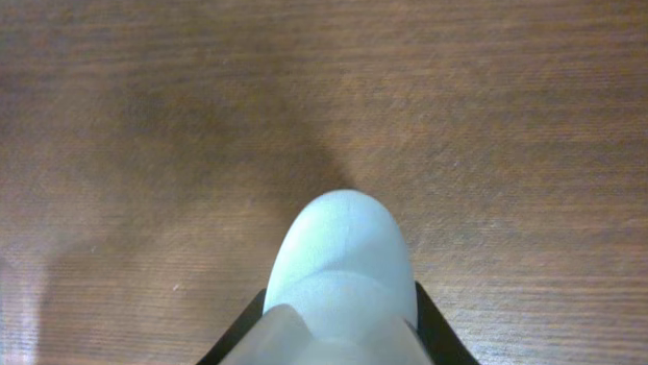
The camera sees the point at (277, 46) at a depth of 16.6 cm.
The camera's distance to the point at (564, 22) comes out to 15.8 cm.
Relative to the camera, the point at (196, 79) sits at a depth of 16.8 cm.
